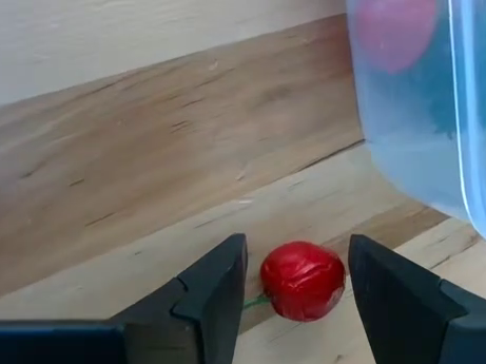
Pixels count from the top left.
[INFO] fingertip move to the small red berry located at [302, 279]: Left: 0.001 m, down: 0.004 m, back: 0.008 m.
